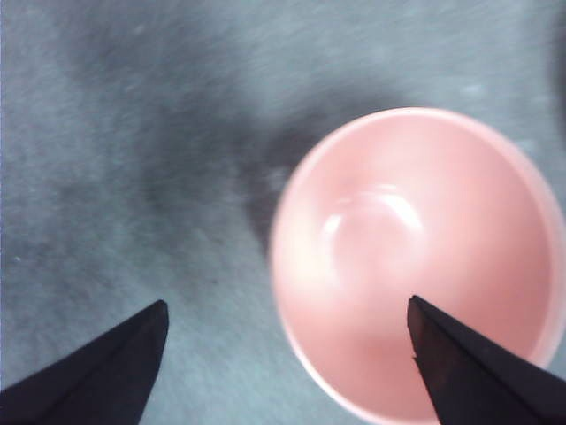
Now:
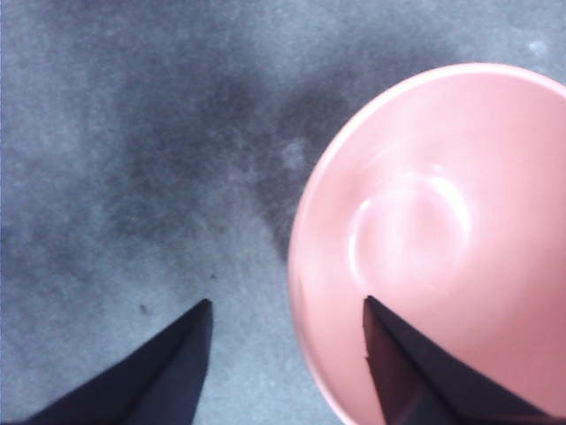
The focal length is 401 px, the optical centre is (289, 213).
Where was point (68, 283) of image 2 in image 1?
[94, 289]
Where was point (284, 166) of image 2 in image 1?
[271, 189]
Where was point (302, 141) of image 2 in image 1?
[285, 169]
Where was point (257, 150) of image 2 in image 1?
[248, 177]
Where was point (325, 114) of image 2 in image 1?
[302, 147]
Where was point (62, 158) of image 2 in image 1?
[91, 187]
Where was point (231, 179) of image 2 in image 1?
[227, 200]
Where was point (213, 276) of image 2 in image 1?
[214, 281]
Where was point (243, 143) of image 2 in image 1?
[237, 172]
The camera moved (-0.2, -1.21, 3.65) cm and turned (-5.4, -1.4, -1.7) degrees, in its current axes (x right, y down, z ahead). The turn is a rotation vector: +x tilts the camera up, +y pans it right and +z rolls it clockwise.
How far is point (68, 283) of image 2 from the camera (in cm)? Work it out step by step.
In image 1: (94, 289)
Lens distortion: small
Without the rotation = (94, 289) rotated by (5.4, 1.4, 1.7) degrees = (107, 244)
Disparity in x = 107 - 68 = 39 px
Pixels from centre = 107 - 289 = -182 px
Depth = (focal length · move right - pixels from centre · move ahead) / disparity = (401 · (-0.2) - (-182) · 3.65) / 39 = (-80.2 - (-664.3)) / 39 = 584.1 / 39 = 15.0 cm
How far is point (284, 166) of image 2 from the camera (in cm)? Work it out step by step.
In image 1: (271, 189)
Lens distortion: small
Without the rotation = (271, 189) rotated by (5.4, 1.4, 1.7) degrees = (282, 150)
Disparity in y = 150 - 166 = -16 px
Pixels from centre = 150 - 213 = -63 px
Depth = (focal length · move down - pixels from centre · move ahead) / disparity = (401 · (-1.21) - (-63) · 3.65) / (-16) = (-485.21 - (-229.95)) / (-16) = -255.26 / (-16) = 16.0 cm
